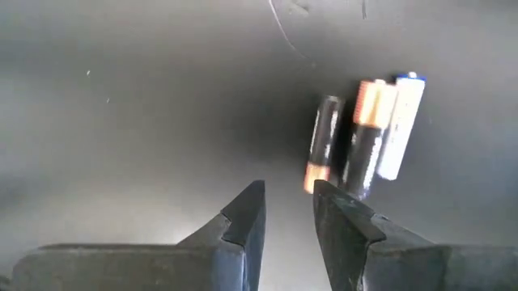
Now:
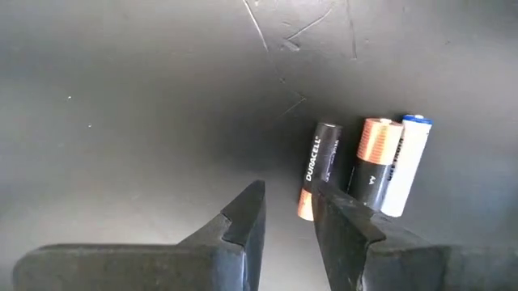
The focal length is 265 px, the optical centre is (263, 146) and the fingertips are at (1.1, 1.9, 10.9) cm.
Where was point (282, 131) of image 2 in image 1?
[289, 101]
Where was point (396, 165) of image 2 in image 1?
[391, 128]
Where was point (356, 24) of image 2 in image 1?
out of view
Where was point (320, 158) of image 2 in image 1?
[324, 132]
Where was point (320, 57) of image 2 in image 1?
[329, 20]
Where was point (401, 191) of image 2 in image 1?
[395, 155]
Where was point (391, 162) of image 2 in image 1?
[386, 126]
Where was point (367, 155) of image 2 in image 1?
[363, 120]
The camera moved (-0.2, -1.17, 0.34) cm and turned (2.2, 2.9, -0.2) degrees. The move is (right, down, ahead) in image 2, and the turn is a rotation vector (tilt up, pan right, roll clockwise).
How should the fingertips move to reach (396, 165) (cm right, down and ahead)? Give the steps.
In image 1: (391, 128)
Lens distortion: small
Without the rotation = (391, 128) rotated by (-2.2, -2.9, 0.2) degrees = (375, 139)
Parallax in y = 139 - 165 = -26 px
Pixels from centre = 139 - 146 = -7 px
Depth = (focal length · move down - pixels from centre · move ahead) / parallax = (265 · (-1.17) - (-7) · 0.34) / (-26) = (-310.05 - (-2.38)) / (-26) = -307.67 / (-26) = 11.8 cm
Right of the camera = (x - centre x) · depth / focal length = (396 - 263) · 11.8 / 265 = 5.9 cm
Down from the camera = (y - centre y) · depth / focal length = (165 - 146) · 11.8 / 265 = 0.8 cm
Offset = (right, down, depth) - fingertips = (5.9, 0.8, 11.8) - (1.1, 1.9, 10.9) = (4.8, -1.1, 0.9) cm
Between the fingers? maybe
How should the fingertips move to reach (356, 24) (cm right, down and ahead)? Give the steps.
In image 1: out of view, so can't triangulate
Depth by eye ≈ 10.9 cm
Right of the camera = (x - centre x) · depth / focal length = (356 - 263) · 10.9 / 265 = 3.8 cm
Down from the camera = (y - centre y) · depth / focal length = (24 - 146) · 10.9 / 265 = -5.0 cm
Offset = (right, down, depth) - fingertips = (3.8, -5.0, 10.9) - (1.1, 1.9, 10.9) = (2.7, -6.9, 0.0) cm
Between the fingers? no
